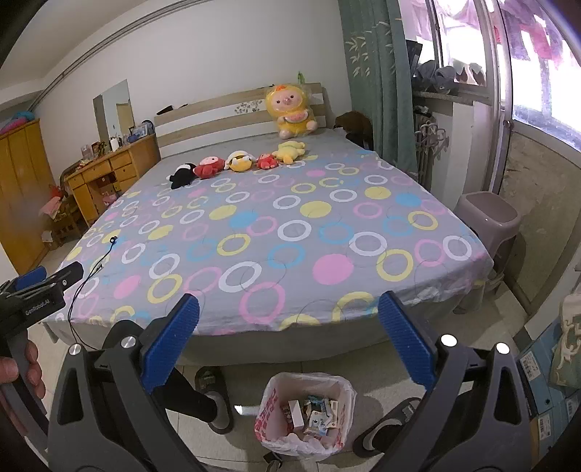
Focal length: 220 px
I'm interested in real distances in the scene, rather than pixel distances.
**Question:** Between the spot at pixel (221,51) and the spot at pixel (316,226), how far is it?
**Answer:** ~216.5 cm

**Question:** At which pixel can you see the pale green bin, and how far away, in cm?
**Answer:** Not in the image

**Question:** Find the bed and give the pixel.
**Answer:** (276,232)

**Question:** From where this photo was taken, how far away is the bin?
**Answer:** ~53.0 cm

